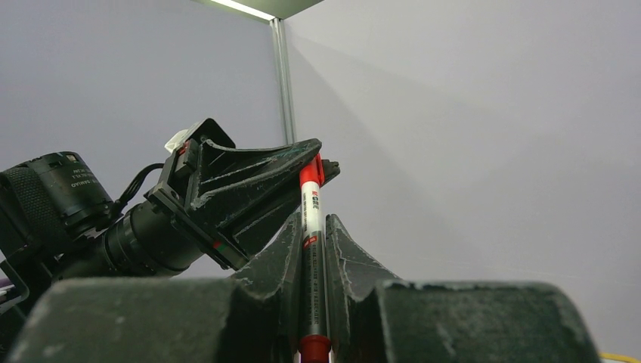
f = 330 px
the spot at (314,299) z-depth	9.9 centimetres
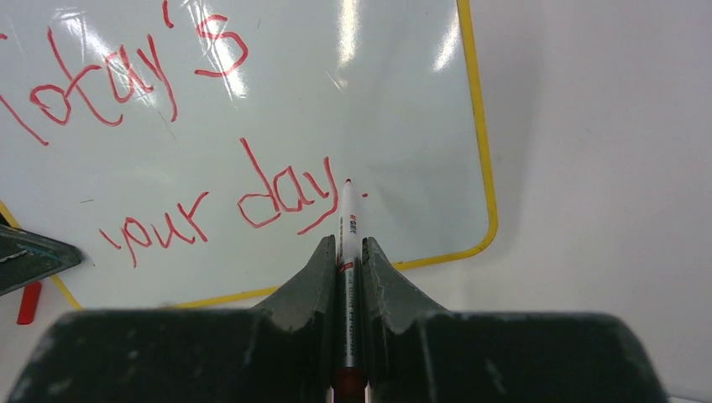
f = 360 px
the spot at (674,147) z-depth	28.0 centimetres
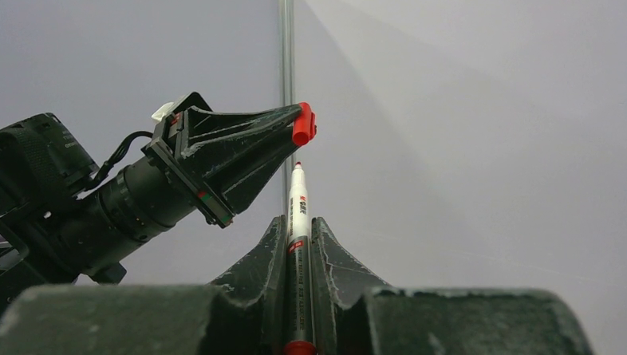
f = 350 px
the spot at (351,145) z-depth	87.1 centimetres
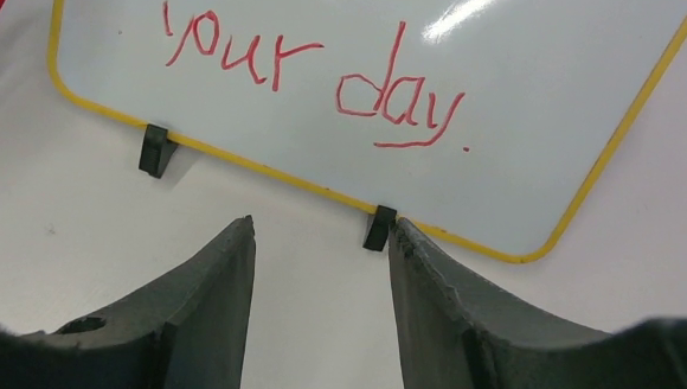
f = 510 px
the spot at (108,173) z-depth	33.5 centimetres
